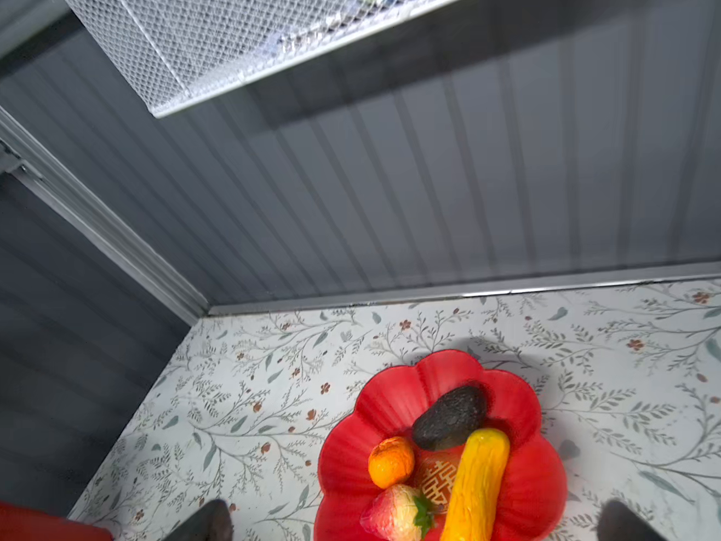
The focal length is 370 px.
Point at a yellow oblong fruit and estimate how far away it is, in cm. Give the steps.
Pixel: (484, 461)
Edge pixels: (451, 494), (496, 504)
Apparent span = √((496 - 451)² + (504 - 494)²) = 46 px
Actual span ≈ 4.2 cm
Depth = focal length · actual span / apparent span = 370 · 4.2 / 46 = 33.8 cm
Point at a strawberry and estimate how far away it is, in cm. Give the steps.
Pixel: (399, 518)
Edge pixels: (376, 497), (423, 537)
Apparent span = √((423 - 376)² + (537 - 497)²) = 62 px
Actual span ≈ 5.5 cm
Depth = focal length · actual span / apparent span = 370 · 5.5 / 62 = 32.8 cm
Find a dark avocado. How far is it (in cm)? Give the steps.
Pixel: (454, 417)
Edge pixels: (421, 448), (483, 391)
Apparent span = √((483 - 421)² + (448 - 391)²) = 84 px
Actual span ≈ 8.7 cm
Depth = focal length · actual span / apparent span = 370 · 8.7 / 84 = 38.3 cm
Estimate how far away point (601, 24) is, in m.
0.32
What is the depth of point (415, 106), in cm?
40.5
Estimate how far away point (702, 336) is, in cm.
39.4
